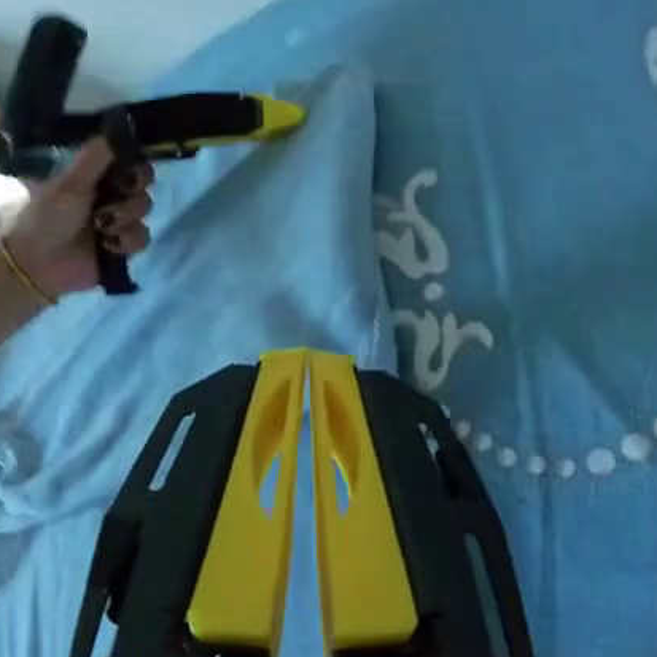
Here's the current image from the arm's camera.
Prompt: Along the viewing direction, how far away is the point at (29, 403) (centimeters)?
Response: About 45.3 centimeters.

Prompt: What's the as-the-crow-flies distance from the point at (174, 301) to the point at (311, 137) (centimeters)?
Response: Close to 17.0 centimeters.

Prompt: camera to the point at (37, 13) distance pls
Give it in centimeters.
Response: The depth is 55.0 centimeters.

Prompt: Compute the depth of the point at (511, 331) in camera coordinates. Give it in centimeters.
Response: Approximately 21.1 centimeters.

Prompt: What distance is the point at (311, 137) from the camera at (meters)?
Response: Roughly 0.327 meters.

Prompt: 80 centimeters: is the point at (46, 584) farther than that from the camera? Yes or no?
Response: No.

